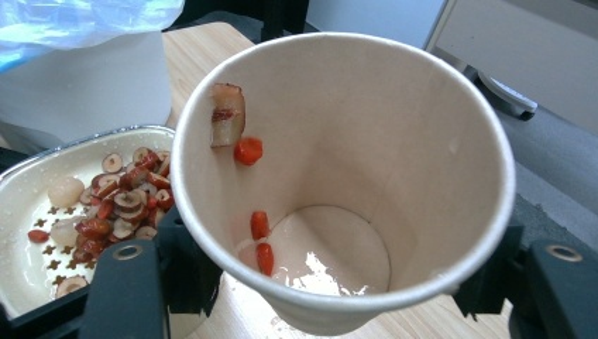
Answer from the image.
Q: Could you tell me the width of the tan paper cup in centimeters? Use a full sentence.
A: Edge to edge, the tan paper cup spans 7 centimetres.
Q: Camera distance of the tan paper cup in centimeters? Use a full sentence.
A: The distance from the camera to the tan paper cup is 14 centimetres.
